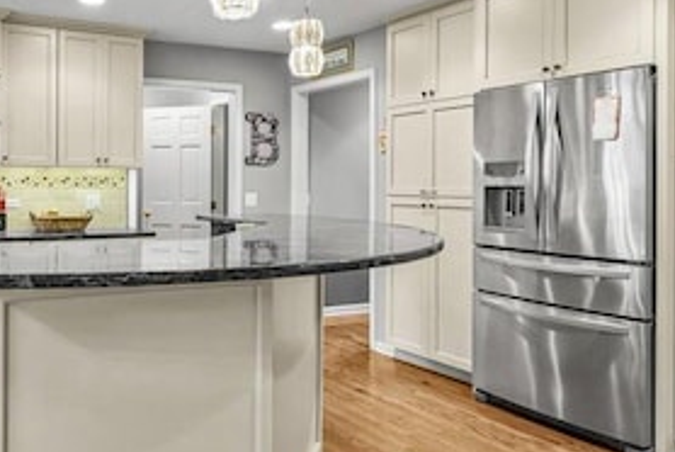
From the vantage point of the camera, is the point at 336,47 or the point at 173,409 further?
the point at 336,47

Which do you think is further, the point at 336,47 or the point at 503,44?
the point at 336,47

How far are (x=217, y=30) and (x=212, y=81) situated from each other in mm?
680

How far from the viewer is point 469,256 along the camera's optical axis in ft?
14.8

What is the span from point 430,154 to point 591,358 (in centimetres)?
163

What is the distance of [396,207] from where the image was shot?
502cm

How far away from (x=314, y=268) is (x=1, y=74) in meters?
3.48

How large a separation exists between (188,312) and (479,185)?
9.27ft

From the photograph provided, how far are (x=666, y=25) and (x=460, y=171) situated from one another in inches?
55.7

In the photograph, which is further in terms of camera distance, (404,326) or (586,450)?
(404,326)

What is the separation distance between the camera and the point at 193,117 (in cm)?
607

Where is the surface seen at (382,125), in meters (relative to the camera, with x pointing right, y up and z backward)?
(0.29, 0.81, -5.31)

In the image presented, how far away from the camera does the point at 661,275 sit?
11.9ft

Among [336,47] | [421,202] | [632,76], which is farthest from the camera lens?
[336,47]

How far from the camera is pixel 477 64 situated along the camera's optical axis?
4285 mm

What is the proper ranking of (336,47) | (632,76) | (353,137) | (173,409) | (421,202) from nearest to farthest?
(173,409) < (632,76) < (421,202) < (336,47) < (353,137)

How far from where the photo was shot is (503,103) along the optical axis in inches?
161

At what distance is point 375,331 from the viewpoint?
5.34 m

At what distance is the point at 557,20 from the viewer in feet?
12.7

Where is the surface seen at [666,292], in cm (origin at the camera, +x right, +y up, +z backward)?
(148, -30, -362)

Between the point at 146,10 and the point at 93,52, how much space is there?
2.02 feet

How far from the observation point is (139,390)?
1.70 meters

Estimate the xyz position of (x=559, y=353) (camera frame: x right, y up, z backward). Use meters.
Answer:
(1.09, -0.66, -3.89)
